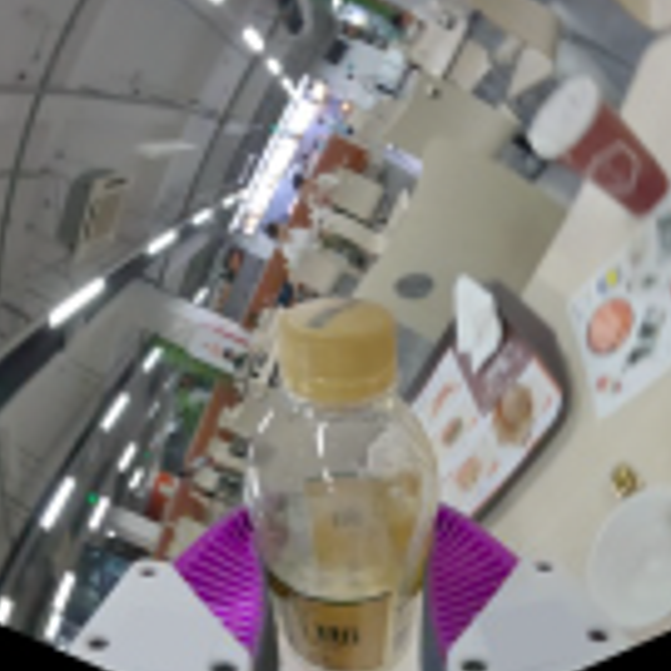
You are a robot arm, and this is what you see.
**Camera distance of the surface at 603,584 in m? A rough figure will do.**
0.18

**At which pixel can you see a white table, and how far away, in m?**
584,454, 0.31 meters

